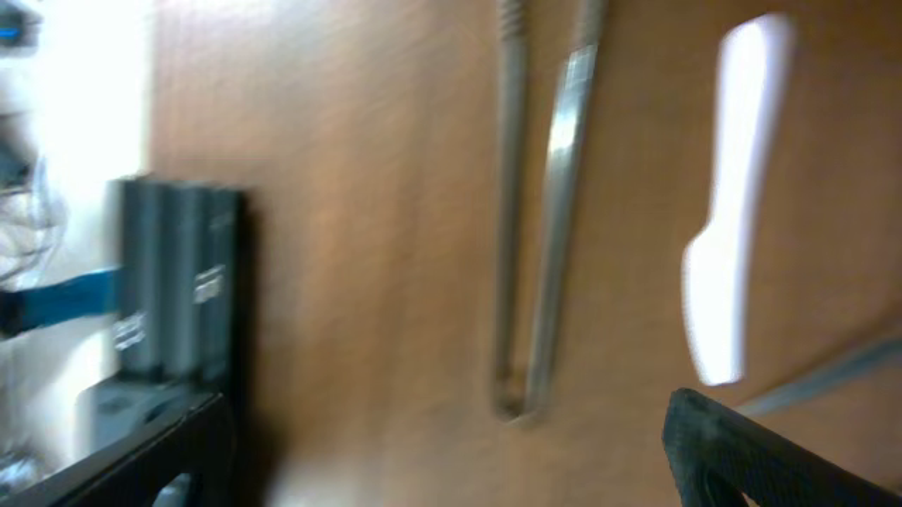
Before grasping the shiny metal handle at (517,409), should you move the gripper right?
Yes
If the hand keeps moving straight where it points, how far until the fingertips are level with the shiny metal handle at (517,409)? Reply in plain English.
About 109mm, forward only.
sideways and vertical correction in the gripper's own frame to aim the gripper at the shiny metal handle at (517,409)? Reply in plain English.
The gripper should go 35mm to the right and 106mm down.
